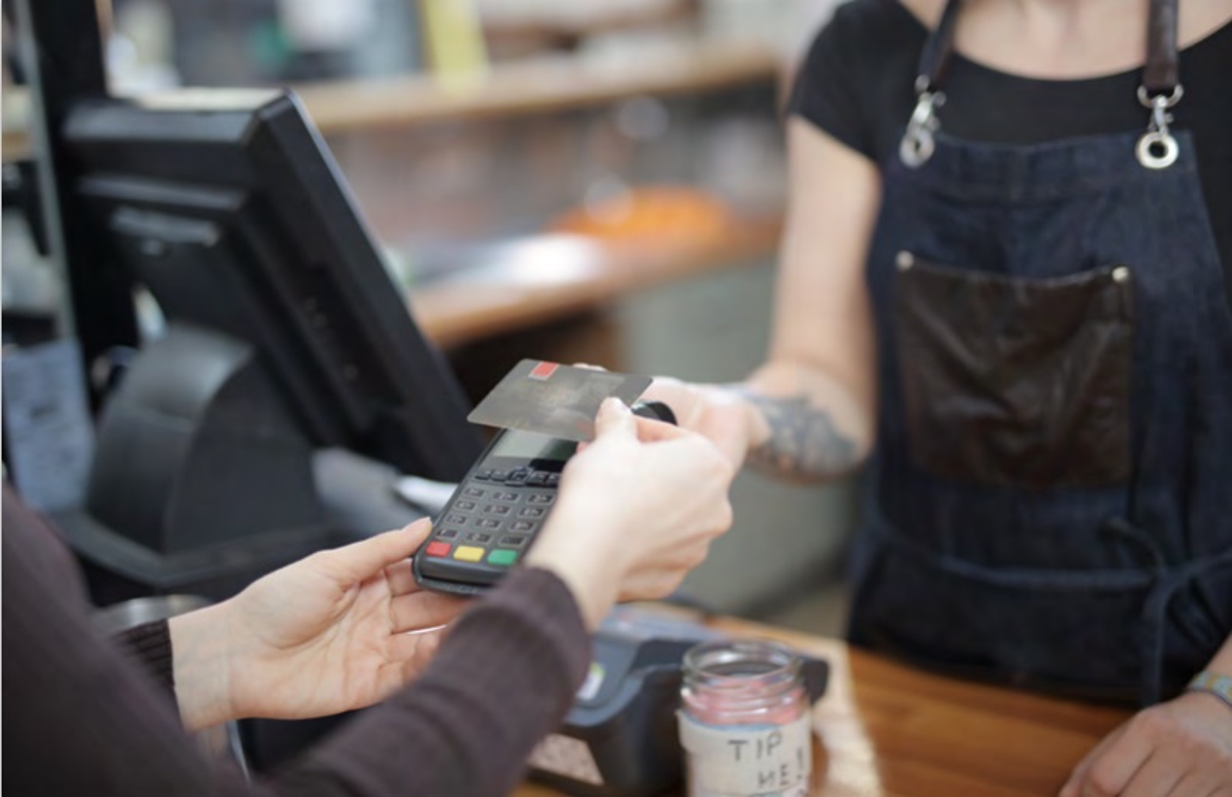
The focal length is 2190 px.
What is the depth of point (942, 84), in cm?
135.5
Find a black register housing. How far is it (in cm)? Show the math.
Location: (241, 337)
Edge pixels: (208, 90), (274, 561)
Size in pixels = √((274 - 208)² + (561 - 90)²) = 476 px
Physical size ≈ 28.2 cm
Distance = focal length × physical size / size in pixels = 2190 × 28.2 / 476 = 129.7 cm
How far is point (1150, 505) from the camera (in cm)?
129.7
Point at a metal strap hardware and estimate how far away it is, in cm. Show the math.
Location: (1158, 129)
Edge pixels: (1155, 168), (1161, 95)
Size in pixels = √((1161 - 1155)² + (168 - 95)²) = 73 px
Physical size ≈ 4.2 cm
Distance = focal length × physical size / size in pixels = 2190 × 4.2 / 73 = 126.0 cm
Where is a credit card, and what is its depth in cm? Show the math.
Location: (555, 398)
Edge pixels: (466, 417), (648, 386)
Size in pixels = √((648 - 466)² + (417 - 386)²) = 185 px
Physical size ≈ 9.0 cm
Distance = focal length × physical size / size in pixels = 2190 × 9.0 / 185 = 106.5 cm
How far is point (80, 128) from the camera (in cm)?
137.4
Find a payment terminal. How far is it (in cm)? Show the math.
Location: (499, 510)
Edge pixels: (421, 584), (654, 401)
Size in pixels = √((654 - 421)² + (584 - 401)²) = 296 px
Physical size ≈ 14.1 cm
Distance = focal length × physical size / size in pixels = 2190 × 14.1 / 296 = 104.3 cm
